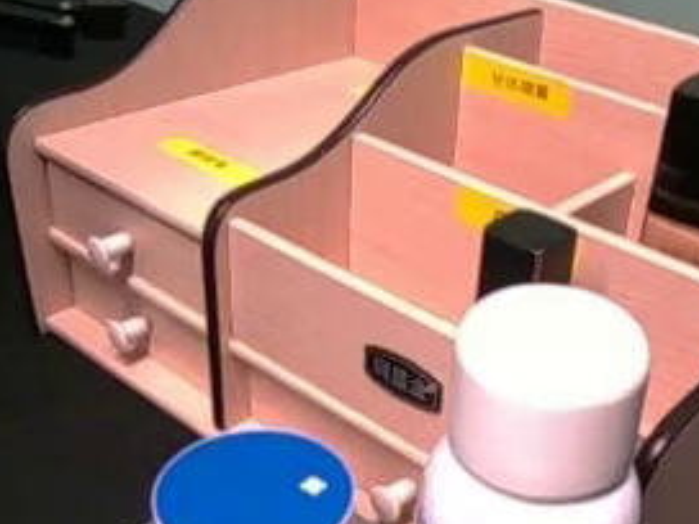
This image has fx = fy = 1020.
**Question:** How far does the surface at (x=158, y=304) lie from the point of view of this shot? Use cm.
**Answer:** 37.8 centimeters.

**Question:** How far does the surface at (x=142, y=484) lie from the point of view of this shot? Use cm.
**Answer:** 35.2 centimeters.

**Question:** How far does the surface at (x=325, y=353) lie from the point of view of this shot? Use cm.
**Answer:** 32.0 centimeters.

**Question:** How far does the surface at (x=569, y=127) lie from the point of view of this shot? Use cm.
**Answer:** 36.7 centimeters.

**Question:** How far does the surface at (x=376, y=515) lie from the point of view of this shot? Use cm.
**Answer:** 32.7 centimeters.

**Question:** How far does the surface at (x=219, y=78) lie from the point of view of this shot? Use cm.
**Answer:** 45.5 centimeters.

